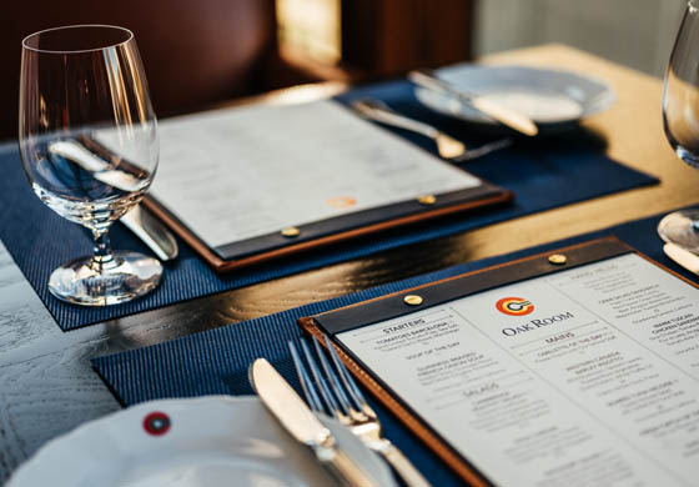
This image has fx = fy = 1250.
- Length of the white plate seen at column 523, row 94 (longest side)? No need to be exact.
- 0.17 meters.
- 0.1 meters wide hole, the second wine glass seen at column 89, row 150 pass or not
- Yes.
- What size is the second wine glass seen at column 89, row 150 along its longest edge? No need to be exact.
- 0.17 meters.
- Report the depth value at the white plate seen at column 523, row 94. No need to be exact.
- 1.10 meters.
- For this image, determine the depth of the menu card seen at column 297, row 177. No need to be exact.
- 0.93 meters.
